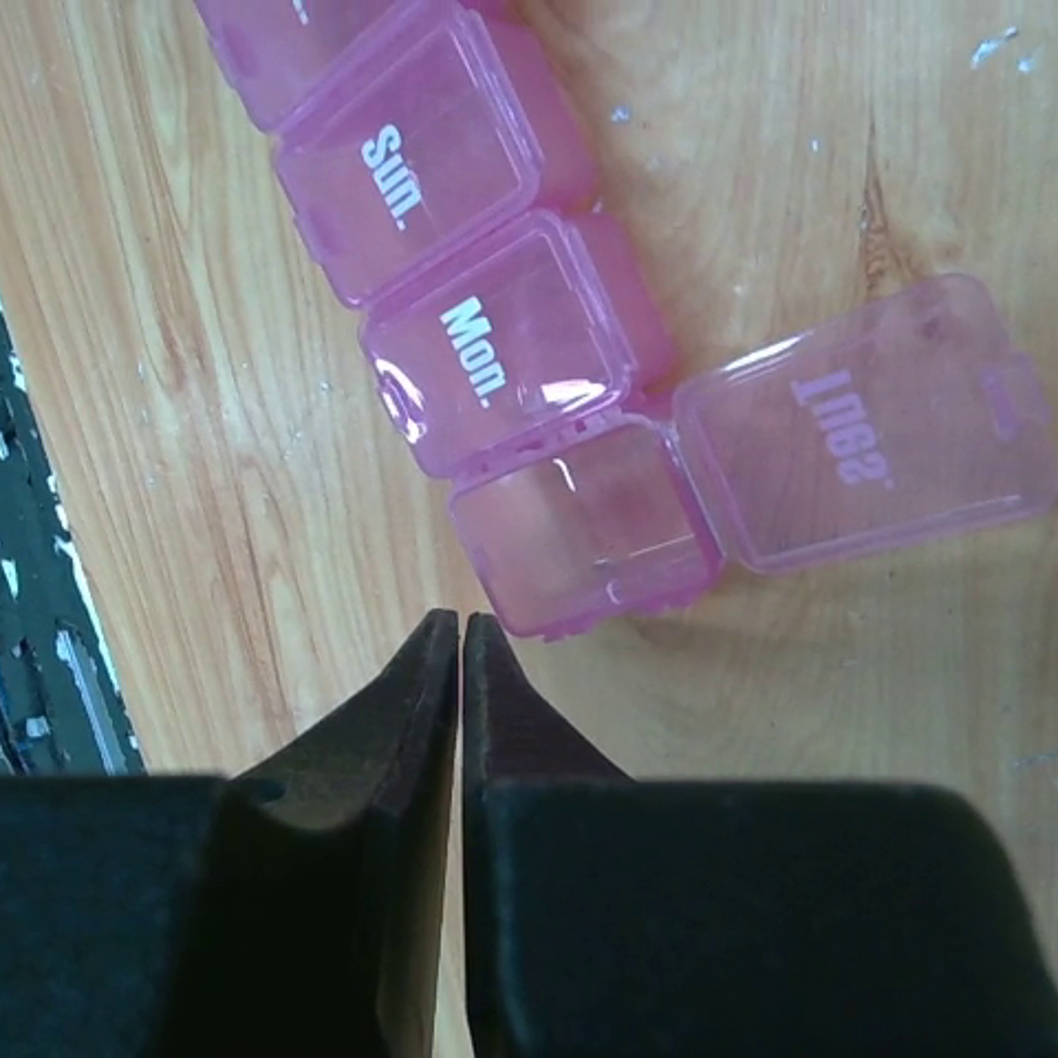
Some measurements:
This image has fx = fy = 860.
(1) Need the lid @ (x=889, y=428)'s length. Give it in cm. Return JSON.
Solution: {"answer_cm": 4.4}
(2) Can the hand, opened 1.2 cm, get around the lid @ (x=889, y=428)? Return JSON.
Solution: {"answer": false}
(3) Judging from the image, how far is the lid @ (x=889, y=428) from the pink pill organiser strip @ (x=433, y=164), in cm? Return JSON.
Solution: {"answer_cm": 6.9}
